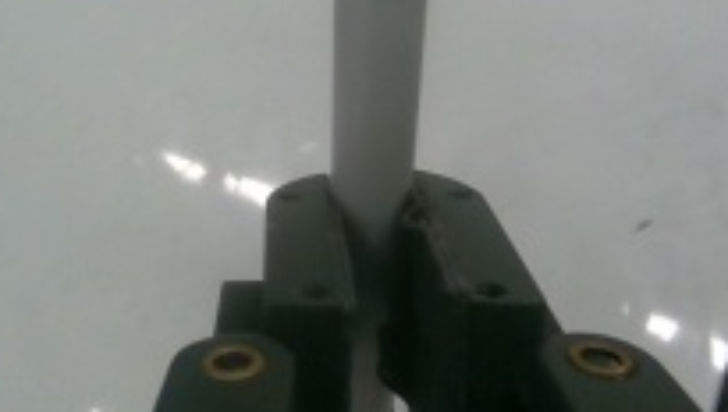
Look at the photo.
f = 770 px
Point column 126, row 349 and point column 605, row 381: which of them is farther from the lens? point column 126, row 349
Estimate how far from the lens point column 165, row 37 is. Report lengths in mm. 236
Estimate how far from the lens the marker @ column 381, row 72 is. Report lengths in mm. 91
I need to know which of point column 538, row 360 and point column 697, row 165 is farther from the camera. point column 697, row 165
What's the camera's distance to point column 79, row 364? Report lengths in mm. 217
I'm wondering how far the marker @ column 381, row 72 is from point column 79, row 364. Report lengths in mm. 164
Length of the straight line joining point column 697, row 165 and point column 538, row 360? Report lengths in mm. 140
